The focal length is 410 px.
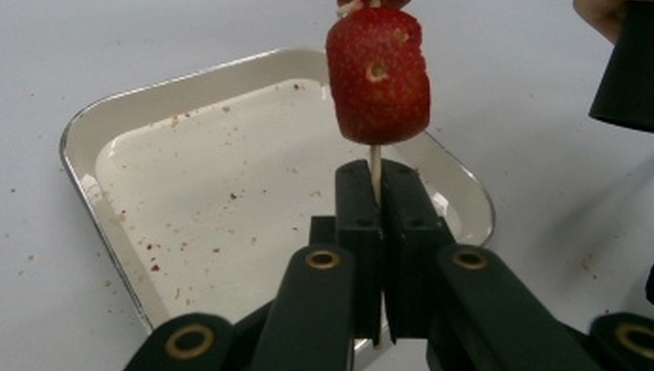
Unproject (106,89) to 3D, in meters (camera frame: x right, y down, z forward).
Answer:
(-0.115, -0.050, 0.212)

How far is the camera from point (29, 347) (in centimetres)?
13.6

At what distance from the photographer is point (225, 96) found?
218mm

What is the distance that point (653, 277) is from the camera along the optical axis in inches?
7.40

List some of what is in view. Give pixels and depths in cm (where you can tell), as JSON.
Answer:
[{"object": "thin wooden skewer", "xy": [376, 153]}, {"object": "tray", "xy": [117, 138], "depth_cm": 19.1}]

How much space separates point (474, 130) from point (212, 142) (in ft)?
0.503

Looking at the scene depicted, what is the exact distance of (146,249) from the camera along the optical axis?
160mm

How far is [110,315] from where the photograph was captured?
0.146m

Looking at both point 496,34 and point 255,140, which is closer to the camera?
point 255,140

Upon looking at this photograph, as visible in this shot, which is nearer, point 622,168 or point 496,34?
point 622,168

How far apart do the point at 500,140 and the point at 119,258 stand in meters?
0.211

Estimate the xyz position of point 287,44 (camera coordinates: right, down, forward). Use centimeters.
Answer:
(-2.6, -9.3, 26.6)

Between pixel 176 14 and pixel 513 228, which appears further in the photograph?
pixel 176 14

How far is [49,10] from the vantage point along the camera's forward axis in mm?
244

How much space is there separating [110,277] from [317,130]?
0.386ft

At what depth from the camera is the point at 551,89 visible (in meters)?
0.291

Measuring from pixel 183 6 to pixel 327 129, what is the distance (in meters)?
0.142

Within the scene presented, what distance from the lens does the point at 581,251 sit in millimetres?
202
